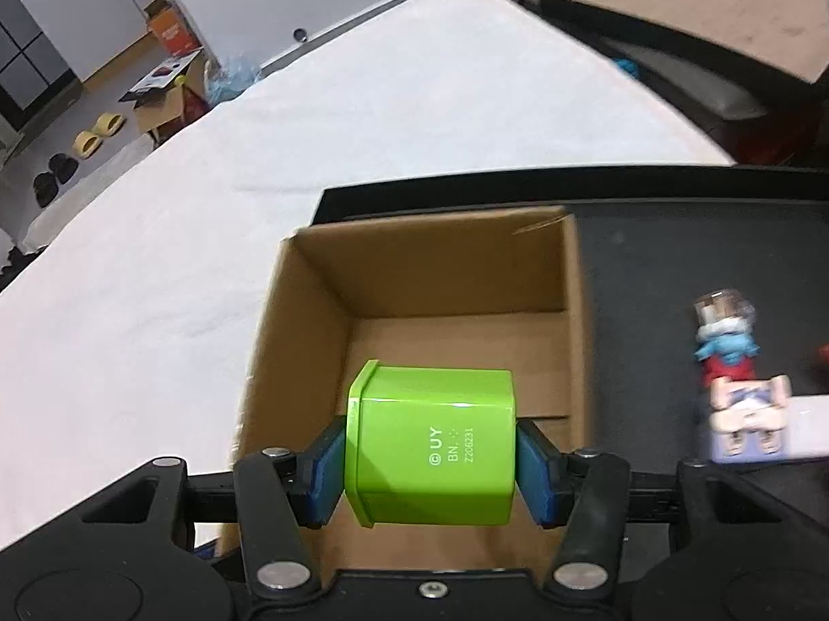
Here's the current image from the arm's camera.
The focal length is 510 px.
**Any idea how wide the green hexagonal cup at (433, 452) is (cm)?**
4.4

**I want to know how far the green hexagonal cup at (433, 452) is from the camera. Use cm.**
12.4

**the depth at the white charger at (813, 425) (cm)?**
21.6

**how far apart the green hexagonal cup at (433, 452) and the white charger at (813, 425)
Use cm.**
23.1

